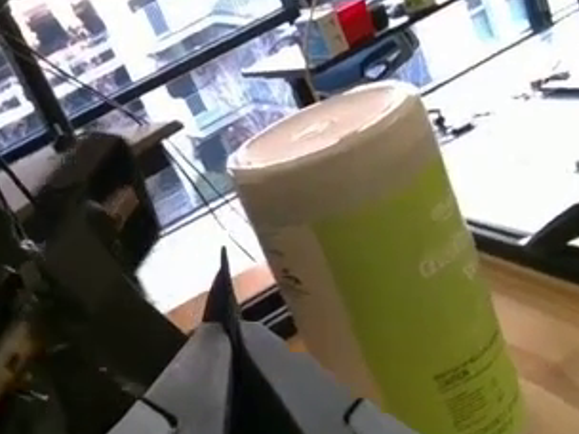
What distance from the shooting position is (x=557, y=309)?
473mm

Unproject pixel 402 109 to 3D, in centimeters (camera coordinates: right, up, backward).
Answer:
(5.1, 5.0, -30.2)

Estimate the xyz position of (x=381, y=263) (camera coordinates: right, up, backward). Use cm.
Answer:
(4.2, -2.2, -30.3)

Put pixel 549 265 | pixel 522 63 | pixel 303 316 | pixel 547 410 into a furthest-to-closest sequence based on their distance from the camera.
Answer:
pixel 522 63, pixel 549 265, pixel 547 410, pixel 303 316

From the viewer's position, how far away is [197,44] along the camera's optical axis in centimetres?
349.9

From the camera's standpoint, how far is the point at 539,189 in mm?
2477

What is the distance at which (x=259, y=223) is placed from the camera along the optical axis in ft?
1.033

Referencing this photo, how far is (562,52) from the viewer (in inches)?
148.78

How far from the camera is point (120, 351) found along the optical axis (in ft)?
0.601

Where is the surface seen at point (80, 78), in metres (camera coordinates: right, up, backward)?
(-1.168, 0.777, -3.318)

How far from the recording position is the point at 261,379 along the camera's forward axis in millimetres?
82

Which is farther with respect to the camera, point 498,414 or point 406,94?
point 498,414

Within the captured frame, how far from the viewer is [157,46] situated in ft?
11.245

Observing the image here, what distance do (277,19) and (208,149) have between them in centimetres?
83.9

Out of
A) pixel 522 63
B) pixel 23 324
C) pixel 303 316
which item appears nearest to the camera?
pixel 23 324

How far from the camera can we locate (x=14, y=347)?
0.179 meters

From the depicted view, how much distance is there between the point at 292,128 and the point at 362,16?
201.8 cm

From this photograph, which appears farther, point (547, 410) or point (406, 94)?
point (547, 410)

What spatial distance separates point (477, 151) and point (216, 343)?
3111 mm

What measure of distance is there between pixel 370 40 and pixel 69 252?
2.198m

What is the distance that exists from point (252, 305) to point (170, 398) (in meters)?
0.538
